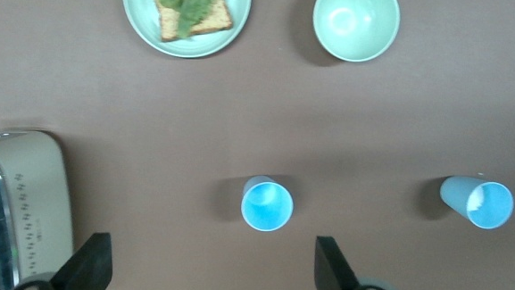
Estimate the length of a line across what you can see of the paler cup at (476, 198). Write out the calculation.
Real size ≈ 7.0 cm
Edges: (472, 222), (480, 179)
Size in the image = √((480 - 472)² + (222 - 179)²) = 44 px
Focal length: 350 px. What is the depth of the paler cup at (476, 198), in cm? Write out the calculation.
Depth = focal length × real size / size in the image = 350 × 7.0 / 44 = 55.7 cm
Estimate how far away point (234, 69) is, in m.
0.58
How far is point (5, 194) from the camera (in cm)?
41.3
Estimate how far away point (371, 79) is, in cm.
60.1
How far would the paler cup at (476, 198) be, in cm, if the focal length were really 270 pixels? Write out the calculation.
Depth = focal length × real size / size in the image = 270 × 7.0 / 44 = 43.0 cm
